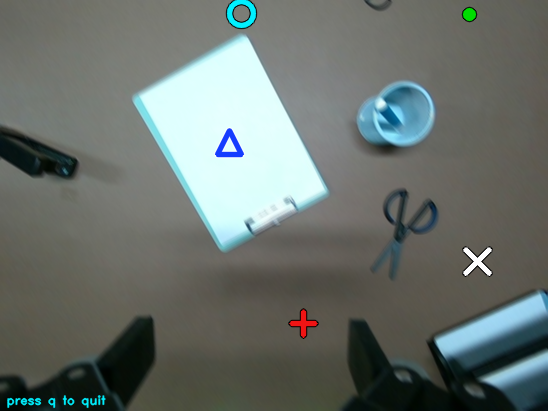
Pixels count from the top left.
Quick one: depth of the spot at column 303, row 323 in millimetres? approximately 617 mm
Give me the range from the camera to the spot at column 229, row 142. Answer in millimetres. approximately 575 mm
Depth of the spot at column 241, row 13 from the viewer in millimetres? approximately 552 mm
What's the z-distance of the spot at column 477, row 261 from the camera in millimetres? approximately 606 mm
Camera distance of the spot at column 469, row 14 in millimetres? approximately 556 mm
